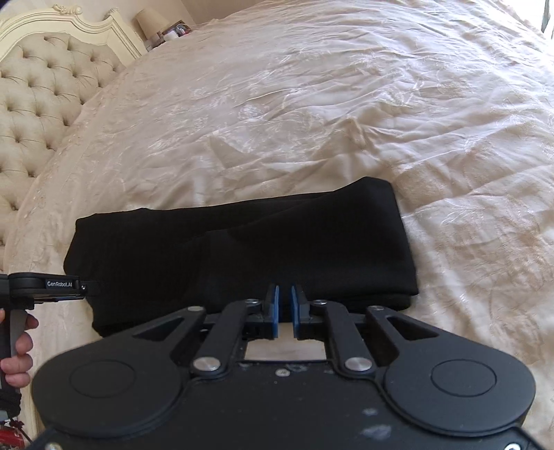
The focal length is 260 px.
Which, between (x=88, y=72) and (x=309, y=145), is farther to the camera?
(x=88, y=72)

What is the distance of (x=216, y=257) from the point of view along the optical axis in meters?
0.275

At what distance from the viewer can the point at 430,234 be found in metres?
0.212

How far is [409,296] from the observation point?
19.2cm

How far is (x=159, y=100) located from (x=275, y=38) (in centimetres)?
39.1

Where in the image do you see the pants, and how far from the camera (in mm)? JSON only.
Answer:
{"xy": [243, 249], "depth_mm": 269}

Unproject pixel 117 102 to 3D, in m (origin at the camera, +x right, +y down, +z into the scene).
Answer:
(-0.661, -0.496, 0.774)

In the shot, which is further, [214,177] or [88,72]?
[88,72]

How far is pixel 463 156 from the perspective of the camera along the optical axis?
0.228 meters

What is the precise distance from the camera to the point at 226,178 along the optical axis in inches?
13.61

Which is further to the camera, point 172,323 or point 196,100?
point 196,100

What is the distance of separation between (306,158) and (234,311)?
25.2cm

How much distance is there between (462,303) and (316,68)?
439 millimetres

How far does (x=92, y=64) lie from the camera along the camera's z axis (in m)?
0.927

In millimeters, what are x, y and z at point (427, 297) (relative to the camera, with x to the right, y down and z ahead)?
(118, 58, 186)

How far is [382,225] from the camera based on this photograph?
23.1 centimetres

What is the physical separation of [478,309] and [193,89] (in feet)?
2.377

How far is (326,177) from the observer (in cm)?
28.7

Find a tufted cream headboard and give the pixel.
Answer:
[38, 90]
